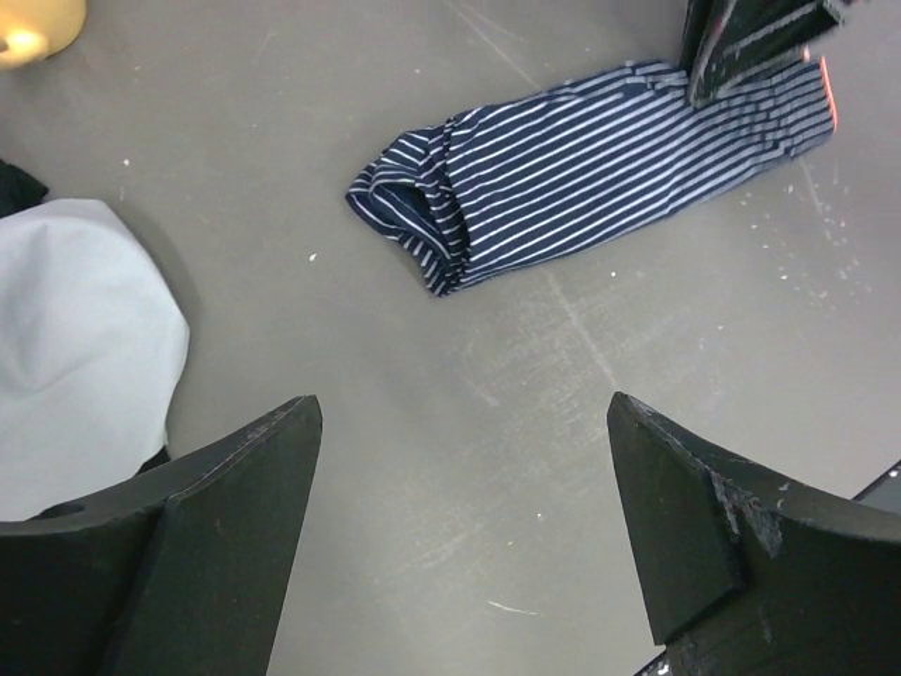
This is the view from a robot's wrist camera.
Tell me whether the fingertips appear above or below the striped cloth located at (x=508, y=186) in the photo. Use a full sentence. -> The fingertips appear below the striped cloth located at (x=508, y=186) in the photo.
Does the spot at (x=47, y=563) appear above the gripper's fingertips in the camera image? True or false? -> False.
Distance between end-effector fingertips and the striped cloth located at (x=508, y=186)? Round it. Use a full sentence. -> The striped cloth located at (x=508, y=186) is located 18 cm from the end effector's fingertips.
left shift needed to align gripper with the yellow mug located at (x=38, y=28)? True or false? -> true
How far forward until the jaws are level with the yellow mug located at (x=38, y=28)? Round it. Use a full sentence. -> The approach depth from the fingertips to the yellow mug located at (x=38, y=28) is about 19 cm.
